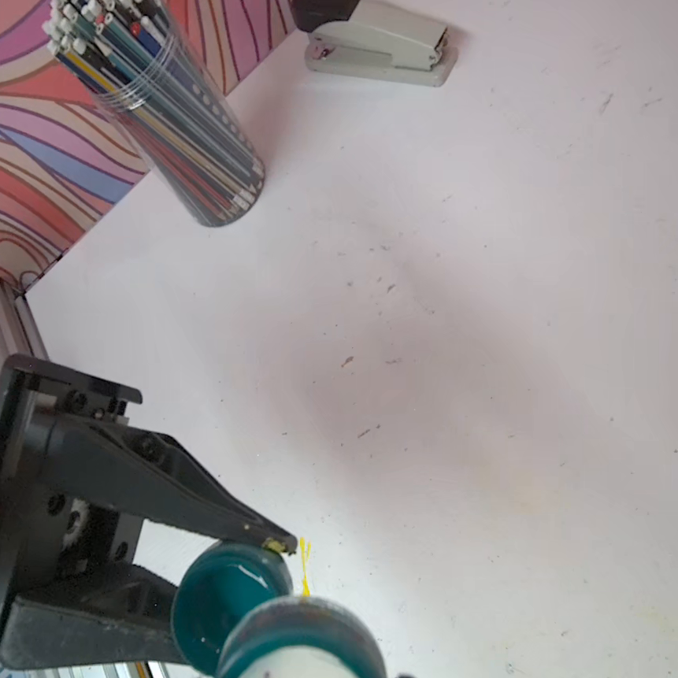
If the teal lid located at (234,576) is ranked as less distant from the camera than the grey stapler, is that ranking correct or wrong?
correct
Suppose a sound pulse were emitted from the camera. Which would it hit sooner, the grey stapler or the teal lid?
the teal lid
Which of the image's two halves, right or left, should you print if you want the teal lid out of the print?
right
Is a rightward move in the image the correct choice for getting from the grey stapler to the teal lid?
no
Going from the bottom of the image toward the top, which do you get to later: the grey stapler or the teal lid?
the grey stapler
